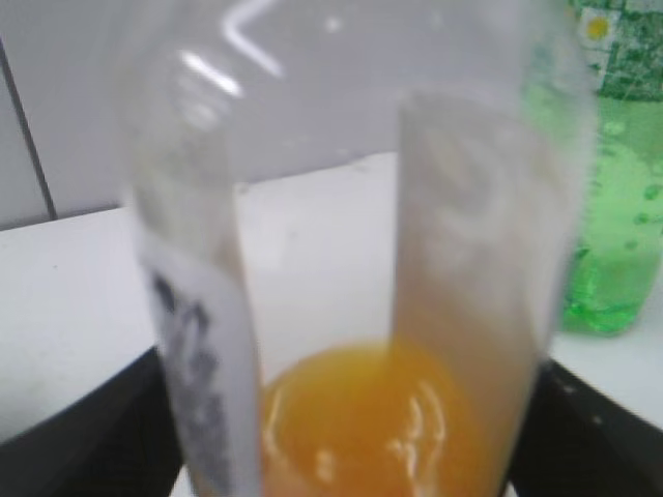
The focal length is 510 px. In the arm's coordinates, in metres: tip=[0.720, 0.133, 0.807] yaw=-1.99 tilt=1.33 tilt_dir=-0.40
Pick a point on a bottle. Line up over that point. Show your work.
Bottle: at (352, 260)
Spot straight below the gripper: (348, 476)
Error right in the image: about 0.004 m
Error up in the image: about 0.117 m
Image right, in the arm's axes = (cos(yaw), sin(yaw)) = (cos(-1.99), sin(-1.99)) = (-0.407, -0.913)
Image up, in the arm's axes = (-sin(yaw), cos(yaw)) = (0.913, -0.407)
Move = error right * image right + error up * image up = 0.004 * (-0.407, -0.913) + 0.117 * (0.913, -0.407) = (0.105, -0.051) m
Goal = tip + move = (0.720, 0.133) + (0.105, -0.051) = (0.825, 0.082) m
Length of the move = sqrt(0.105^2 + (-0.051)^2) = 0.117 m
Lined up before moving (within 0.02 m)? 0.117 >= 0.02, so no
